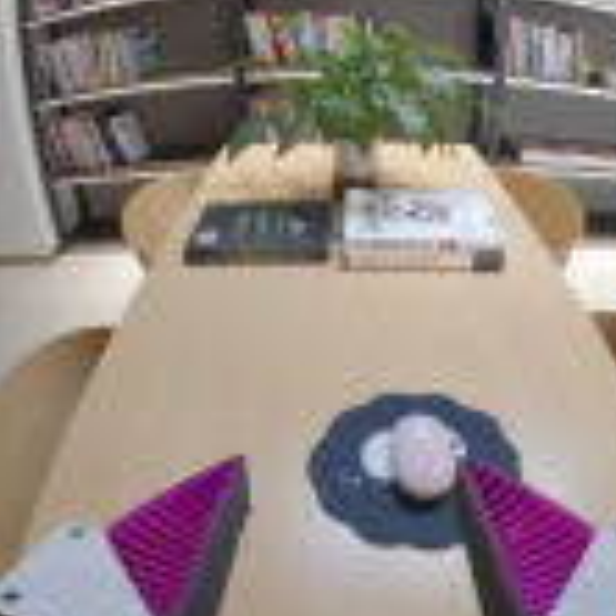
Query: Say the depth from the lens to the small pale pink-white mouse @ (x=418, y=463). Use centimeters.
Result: ~43.9 cm
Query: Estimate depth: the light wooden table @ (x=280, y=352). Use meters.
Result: ~0.632 m
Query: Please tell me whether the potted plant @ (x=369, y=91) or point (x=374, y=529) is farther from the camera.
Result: The potted plant @ (x=369, y=91)
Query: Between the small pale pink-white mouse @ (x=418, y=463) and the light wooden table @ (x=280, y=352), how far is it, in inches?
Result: ~10.1 in
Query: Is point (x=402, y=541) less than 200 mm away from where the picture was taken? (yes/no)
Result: No
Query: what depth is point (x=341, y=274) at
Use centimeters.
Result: ~77.1 cm
